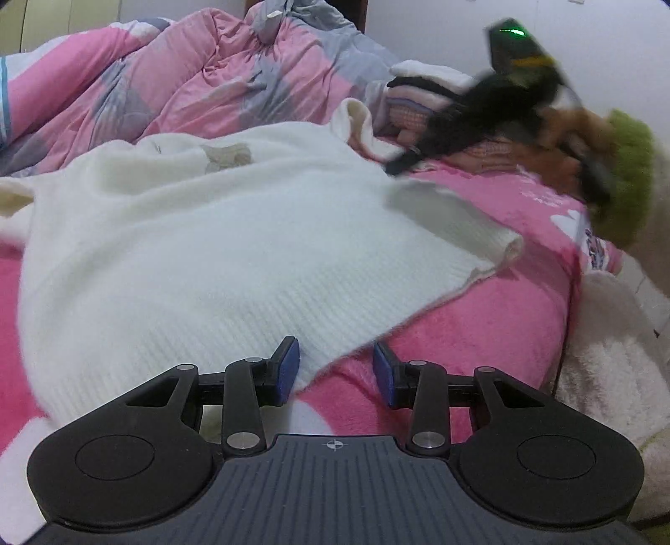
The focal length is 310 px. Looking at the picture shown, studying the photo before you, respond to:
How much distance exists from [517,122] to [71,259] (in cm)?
36.7

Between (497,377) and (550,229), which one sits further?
(550,229)

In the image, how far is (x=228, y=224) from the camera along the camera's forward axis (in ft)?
0.782

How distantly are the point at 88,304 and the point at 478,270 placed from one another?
270 millimetres

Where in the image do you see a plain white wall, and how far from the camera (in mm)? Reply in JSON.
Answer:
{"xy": [440, 29], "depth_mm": 1290}

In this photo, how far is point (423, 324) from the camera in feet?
0.603

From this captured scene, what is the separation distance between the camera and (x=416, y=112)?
61.1cm

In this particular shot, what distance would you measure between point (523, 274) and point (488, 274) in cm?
4.7

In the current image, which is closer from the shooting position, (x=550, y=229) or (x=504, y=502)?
(x=504, y=502)

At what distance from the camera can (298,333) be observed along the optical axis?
0.158 metres

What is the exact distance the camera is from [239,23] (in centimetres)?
59.3

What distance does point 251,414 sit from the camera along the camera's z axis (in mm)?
71

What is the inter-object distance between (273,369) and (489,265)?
0.197m

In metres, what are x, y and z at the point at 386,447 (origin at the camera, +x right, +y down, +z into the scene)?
(0.011, 0.037, 0.060)

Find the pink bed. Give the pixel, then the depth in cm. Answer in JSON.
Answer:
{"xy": [481, 327], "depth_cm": 19.1}

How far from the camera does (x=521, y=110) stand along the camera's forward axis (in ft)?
0.644

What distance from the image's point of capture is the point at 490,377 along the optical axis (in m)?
0.087

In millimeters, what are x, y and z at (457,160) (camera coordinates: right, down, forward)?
(246, -234, 576)

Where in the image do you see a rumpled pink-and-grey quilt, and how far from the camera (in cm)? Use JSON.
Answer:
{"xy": [218, 84], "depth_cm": 55.2}

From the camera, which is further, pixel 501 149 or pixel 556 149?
pixel 501 149
